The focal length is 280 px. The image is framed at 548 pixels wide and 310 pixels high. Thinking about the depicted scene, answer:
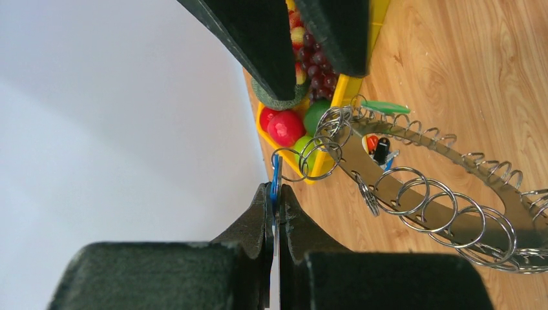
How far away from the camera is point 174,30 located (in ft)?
2.65

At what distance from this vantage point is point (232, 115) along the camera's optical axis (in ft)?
2.78

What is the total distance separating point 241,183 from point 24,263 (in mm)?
510

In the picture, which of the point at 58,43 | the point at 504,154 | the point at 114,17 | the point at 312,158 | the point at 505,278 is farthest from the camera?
the point at 114,17

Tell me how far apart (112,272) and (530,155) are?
405mm

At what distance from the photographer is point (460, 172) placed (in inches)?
14.66

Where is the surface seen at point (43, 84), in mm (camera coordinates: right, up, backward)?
(-543, 170, -636)

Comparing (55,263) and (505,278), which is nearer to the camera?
(505,278)

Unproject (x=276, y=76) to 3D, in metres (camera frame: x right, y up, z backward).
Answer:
(-0.001, 0.038, -0.129)

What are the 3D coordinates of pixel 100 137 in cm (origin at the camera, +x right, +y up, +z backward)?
(-43.5, 4.8, -67.5)

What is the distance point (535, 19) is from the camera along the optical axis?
286 millimetres

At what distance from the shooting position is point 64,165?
2.076ft

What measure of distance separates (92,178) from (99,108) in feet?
0.57

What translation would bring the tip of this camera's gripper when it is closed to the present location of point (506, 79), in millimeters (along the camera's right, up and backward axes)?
(259, 106, -163)

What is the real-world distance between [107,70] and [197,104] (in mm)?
236

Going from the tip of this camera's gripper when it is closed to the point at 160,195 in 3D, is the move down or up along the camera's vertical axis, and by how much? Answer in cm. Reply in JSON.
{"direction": "down", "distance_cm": 8.0}

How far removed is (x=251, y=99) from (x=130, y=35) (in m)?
0.37

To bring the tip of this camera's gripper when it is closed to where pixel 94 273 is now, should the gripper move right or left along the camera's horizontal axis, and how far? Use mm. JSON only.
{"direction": "left", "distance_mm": 20}

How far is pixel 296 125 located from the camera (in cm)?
57.1

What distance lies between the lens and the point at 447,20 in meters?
0.35

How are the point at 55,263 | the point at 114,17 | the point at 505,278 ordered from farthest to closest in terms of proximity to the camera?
the point at 114,17
the point at 55,263
the point at 505,278

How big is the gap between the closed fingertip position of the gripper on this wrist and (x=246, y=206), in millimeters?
689

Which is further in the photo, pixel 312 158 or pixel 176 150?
pixel 176 150

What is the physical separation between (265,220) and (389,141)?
0.41 metres

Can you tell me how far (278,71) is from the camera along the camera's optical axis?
130 millimetres

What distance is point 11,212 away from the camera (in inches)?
22.83

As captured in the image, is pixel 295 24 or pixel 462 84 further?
pixel 295 24
